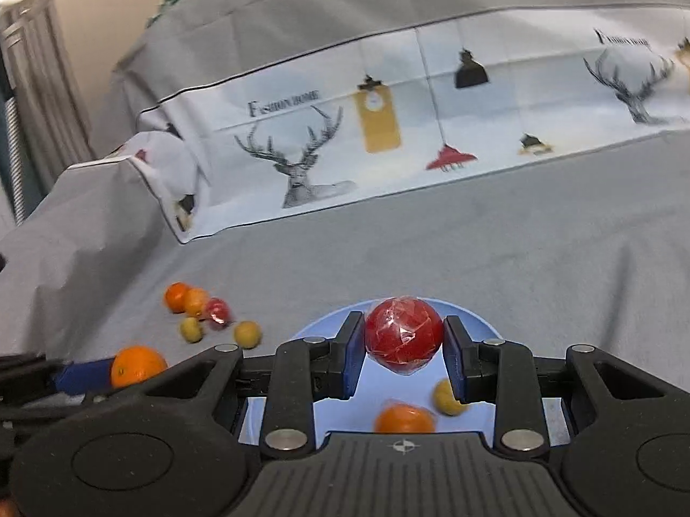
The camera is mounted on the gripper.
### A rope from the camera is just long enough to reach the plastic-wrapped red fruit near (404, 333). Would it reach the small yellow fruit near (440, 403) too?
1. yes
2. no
2

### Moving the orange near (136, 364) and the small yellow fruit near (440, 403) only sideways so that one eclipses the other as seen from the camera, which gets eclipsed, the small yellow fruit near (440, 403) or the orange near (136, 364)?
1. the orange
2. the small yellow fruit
2

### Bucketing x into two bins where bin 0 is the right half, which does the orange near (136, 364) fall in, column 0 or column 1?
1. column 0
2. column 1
2

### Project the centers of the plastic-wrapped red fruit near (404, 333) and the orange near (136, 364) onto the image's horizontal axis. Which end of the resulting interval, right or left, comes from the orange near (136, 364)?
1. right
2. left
2

